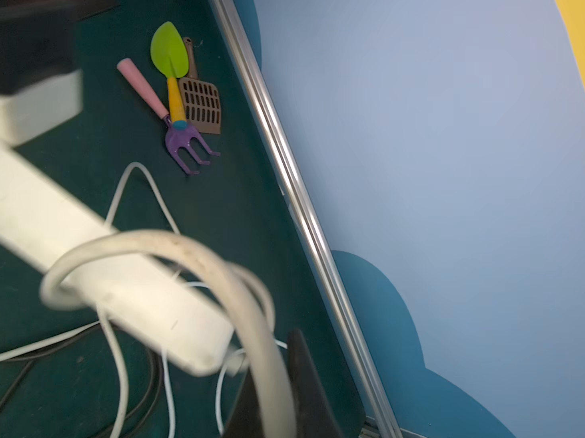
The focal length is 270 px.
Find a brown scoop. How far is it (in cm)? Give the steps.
Position in the image: (201, 105)
Endpoints: (185, 37), (210, 134)
Apparent span = √((210 − 185)² + (134 − 37)²) = 100 px
Physical span ≈ 20.2 cm
Depth = focal length × physical span ÷ apparent span = 270 × 20.2 ÷ 100 = 54.5 cm
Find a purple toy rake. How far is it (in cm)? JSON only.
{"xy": [187, 142], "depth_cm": 49.9}
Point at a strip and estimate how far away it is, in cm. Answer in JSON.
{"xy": [56, 230], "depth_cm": 15.5}
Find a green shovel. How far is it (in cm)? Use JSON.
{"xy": [169, 55], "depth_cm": 51.8}
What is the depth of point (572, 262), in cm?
34.1
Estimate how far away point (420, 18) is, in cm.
38.0
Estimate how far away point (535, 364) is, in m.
0.393
